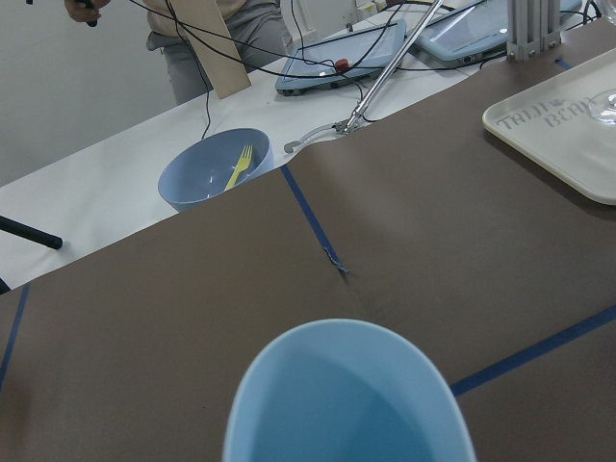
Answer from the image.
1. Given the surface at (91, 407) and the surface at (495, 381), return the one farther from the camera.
the surface at (91, 407)
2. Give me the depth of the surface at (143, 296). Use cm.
approximately 52.9 cm
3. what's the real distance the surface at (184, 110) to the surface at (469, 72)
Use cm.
approximately 70.6 cm
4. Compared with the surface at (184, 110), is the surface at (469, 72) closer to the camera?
yes
